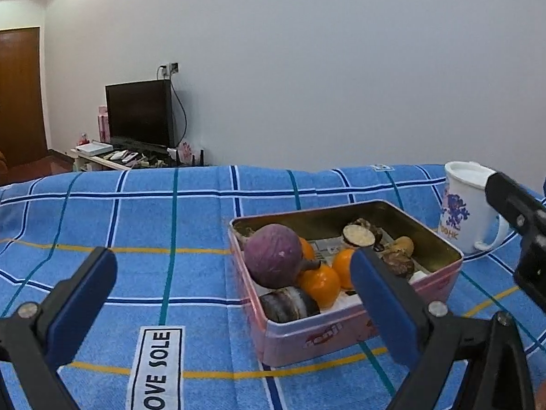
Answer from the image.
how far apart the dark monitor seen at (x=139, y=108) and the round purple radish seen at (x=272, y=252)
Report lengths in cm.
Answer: Roughly 188.3 cm.
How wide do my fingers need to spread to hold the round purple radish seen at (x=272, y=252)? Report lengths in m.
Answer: Roughly 0.046 m.
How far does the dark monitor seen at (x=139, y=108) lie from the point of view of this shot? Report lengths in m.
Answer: Roughly 1.878 m.
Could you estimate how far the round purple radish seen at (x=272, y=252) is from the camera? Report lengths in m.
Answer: Roughly 0.195 m.
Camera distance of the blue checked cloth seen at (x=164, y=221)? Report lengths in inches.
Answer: Roughly 13.0 in.
